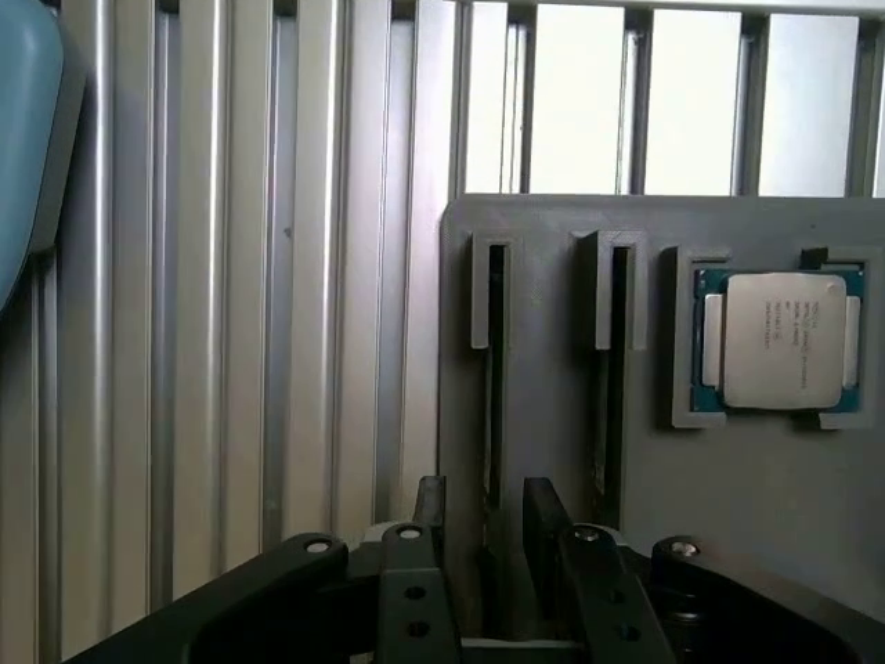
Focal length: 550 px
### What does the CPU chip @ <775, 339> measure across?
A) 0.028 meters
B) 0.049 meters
B

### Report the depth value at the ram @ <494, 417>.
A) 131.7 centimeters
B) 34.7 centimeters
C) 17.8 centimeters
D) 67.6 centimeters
C

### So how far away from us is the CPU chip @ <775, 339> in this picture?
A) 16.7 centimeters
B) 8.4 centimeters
A

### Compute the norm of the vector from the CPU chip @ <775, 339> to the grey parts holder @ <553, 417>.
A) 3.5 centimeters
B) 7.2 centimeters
B

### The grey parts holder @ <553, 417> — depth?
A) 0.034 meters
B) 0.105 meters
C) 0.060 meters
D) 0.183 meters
D

